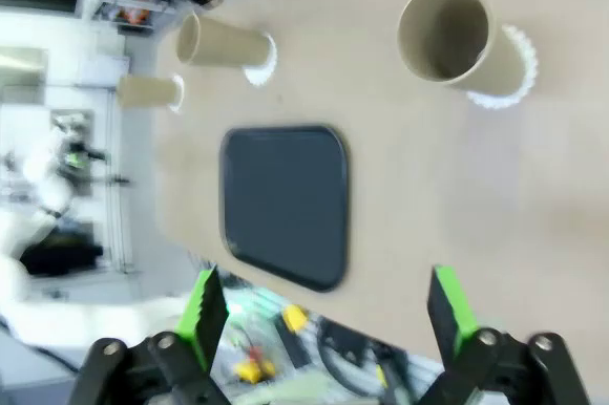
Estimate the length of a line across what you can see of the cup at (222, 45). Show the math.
Physical span ~ 6.9 cm
Edges: (217, 65), (229, 25)
Apparent span = sqrt((229 - 217)**2 + (65 - 25)**2) = 42 px
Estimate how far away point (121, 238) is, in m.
3.700
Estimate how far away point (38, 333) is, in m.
0.674
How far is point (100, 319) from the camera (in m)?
0.783
